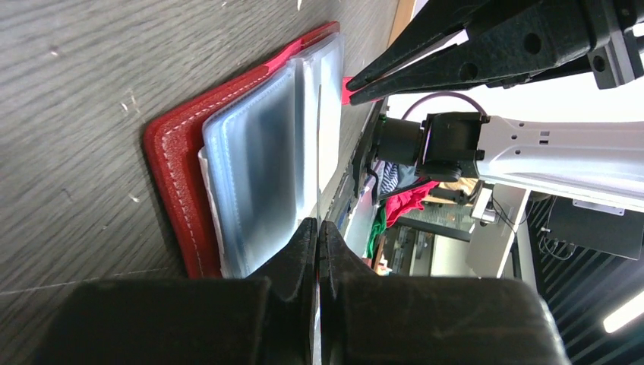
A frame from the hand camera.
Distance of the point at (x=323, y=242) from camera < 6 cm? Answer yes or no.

No.

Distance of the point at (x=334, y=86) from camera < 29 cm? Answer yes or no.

Yes.

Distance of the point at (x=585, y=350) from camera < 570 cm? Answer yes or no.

Yes.

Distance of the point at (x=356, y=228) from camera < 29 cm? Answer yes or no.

No.

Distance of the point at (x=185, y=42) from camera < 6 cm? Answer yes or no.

No.

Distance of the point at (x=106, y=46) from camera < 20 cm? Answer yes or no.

Yes.

